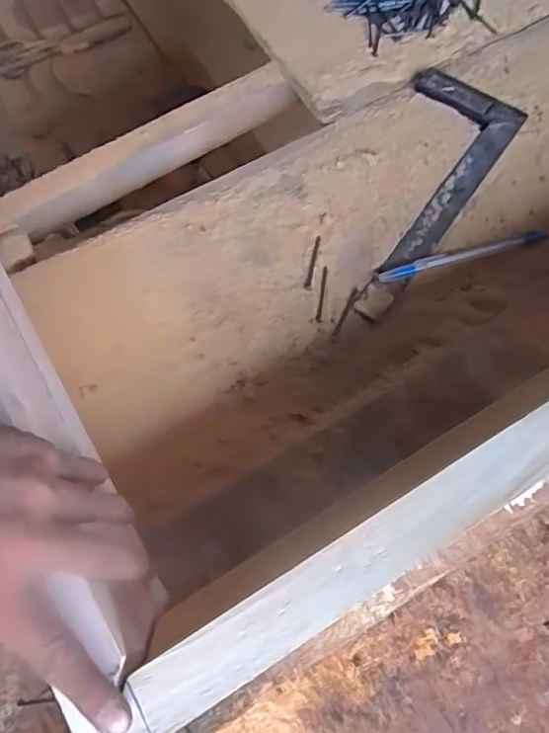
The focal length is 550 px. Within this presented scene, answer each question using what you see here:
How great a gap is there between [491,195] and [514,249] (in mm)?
58

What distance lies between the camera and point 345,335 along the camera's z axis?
1.440 feet

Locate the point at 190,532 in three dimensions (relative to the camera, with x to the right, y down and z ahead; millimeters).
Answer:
(-56, 110, 363)

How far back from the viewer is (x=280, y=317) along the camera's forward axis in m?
0.441

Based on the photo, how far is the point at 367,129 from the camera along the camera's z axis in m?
0.506

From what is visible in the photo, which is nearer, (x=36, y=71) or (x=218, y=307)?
(x=218, y=307)

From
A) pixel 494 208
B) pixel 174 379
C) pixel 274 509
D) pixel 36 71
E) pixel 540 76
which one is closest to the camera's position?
pixel 274 509

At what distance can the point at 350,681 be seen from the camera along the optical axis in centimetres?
106.7

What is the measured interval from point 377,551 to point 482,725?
1.044 metres

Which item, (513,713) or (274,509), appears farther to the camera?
(513,713)

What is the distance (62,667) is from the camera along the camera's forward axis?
0.780 feet

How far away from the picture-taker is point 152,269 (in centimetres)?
45.6

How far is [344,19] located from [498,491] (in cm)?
50.3

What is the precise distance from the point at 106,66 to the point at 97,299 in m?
0.730

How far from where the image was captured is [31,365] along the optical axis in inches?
13.63

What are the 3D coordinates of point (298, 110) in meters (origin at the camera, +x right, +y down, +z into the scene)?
(0.026, -0.274, 0.589)

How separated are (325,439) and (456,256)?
0.199 metres

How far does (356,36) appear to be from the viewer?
21.59 inches

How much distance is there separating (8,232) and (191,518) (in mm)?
309

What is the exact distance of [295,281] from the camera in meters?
0.453

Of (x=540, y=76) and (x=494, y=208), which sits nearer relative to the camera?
(x=494, y=208)

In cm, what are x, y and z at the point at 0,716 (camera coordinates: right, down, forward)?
(-16.2, 20.7, 32.4)

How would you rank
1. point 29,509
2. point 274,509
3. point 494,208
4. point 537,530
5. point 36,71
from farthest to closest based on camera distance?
point 537,530
point 36,71
point 494,208
point 274,509
point 29,509
